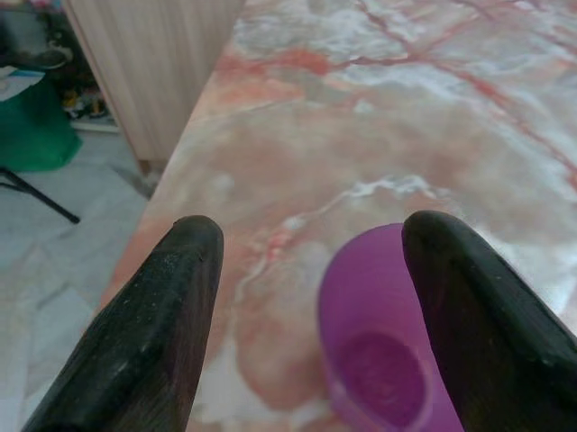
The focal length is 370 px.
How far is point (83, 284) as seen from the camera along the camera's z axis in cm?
103.3

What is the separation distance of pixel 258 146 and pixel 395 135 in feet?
0.372

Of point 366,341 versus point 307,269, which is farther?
point 307,269

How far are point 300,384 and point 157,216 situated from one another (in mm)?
141

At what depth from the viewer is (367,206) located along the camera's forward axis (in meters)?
0.252

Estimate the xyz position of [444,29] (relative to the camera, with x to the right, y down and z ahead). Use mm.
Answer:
(185, -222, 438)

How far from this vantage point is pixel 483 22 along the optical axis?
0.454m

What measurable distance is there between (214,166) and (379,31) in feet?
0.932

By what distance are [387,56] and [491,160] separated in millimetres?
174

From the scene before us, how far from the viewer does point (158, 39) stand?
0.888m

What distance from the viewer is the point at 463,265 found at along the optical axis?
73 mm

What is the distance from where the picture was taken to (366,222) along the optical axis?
0.242 meters

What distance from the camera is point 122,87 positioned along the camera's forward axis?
1008 millimetres

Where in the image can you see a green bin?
(37, 135)

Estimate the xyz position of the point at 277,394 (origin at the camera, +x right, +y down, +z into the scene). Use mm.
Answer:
(-7, 87, 175)

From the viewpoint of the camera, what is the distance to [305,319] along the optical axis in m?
0.200

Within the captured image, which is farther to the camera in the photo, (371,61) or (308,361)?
(371,61)

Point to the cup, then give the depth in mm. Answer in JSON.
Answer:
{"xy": [379, 360], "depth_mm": 186}
